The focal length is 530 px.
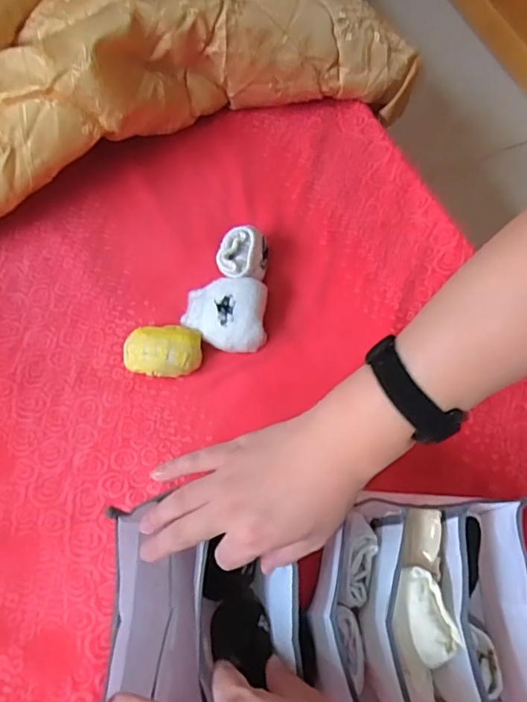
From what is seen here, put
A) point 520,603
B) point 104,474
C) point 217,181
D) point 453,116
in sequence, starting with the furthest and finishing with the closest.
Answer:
point 453,116
point 217,181
point 104,474
point 520,603

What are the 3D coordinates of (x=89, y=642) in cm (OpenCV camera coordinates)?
(-15.6, 26.2, 47.2)

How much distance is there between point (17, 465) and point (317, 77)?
0.57 metres

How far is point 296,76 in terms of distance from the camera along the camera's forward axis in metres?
0.66

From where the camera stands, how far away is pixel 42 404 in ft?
1.80

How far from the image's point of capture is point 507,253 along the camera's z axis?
0.964ft

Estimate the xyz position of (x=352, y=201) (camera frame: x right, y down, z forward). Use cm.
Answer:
(11.3, -18.9, 66.9)

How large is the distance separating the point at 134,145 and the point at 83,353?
0.28 m

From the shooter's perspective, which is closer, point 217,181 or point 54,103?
point 54,103

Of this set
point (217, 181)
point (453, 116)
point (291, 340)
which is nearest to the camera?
point (291, 340)

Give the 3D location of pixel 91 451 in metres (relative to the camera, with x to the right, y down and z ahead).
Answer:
(-0.175, 0.102, 0.535)

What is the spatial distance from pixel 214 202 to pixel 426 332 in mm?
401

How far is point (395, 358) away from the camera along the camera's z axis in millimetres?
332

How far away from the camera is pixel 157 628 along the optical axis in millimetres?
460

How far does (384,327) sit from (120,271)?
1.027 ft

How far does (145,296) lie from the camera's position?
0.60 meters

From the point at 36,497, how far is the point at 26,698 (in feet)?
0.56

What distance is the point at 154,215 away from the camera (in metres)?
0.64

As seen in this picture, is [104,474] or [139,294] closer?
[104,474]

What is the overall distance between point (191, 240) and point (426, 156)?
100.1 cm

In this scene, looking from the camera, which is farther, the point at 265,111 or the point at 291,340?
the point at 265,111

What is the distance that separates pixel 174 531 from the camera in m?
0.39

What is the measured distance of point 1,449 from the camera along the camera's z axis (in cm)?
53.0
